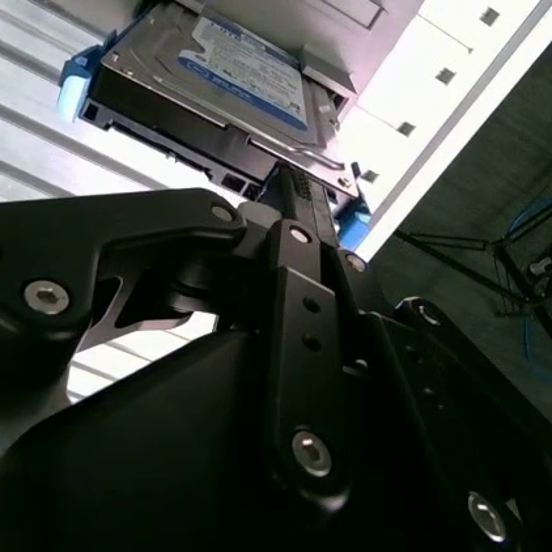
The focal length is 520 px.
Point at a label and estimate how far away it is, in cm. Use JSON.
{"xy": [237, 62], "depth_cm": 23.3}
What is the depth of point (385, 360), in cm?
9.0
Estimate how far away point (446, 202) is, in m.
1.268
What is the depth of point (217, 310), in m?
0.112
